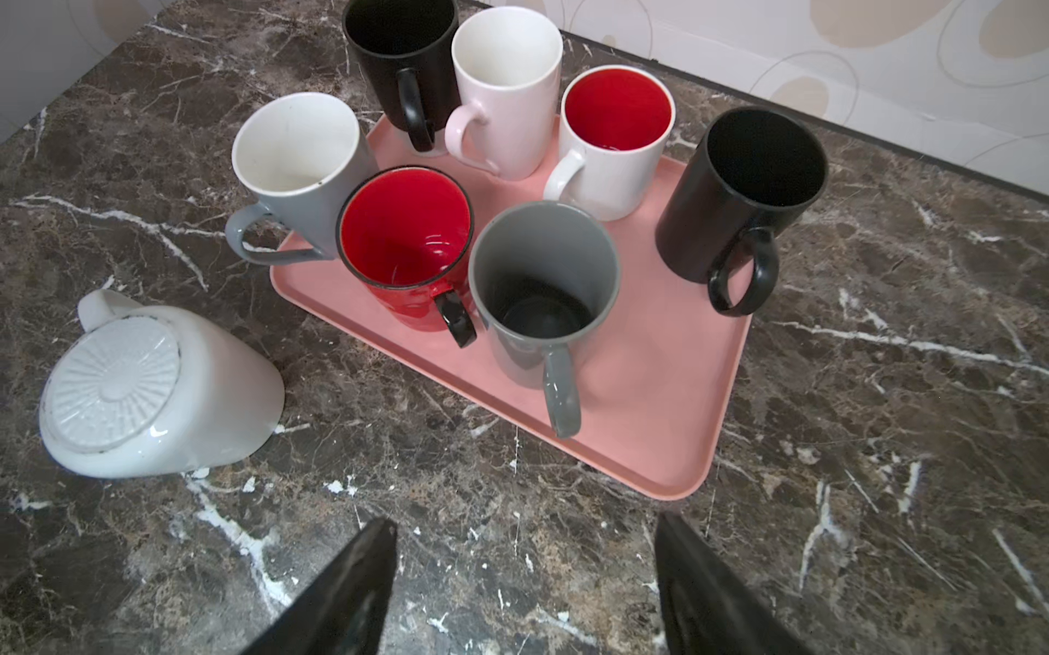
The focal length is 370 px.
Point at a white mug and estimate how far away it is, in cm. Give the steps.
Location: (508, 46)
Endpoints: (459, 88), (556, 97)
Span in pixels = √((556 − 459)² + (97 − 88)²) = 97 px
Real span ≈ 7.1 cm
Distance = focal length × real span / span in pixels = 370 × 7.1 / 97 = 27.1 cm
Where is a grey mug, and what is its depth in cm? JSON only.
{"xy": [544, 257], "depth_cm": 24.3}
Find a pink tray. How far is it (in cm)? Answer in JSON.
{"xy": [657, 376], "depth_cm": 28.7}
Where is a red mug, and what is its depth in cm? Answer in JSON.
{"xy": [406, 219], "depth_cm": 27.6}
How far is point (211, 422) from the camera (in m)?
0.214
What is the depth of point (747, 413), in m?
0.280
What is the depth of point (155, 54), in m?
0.420
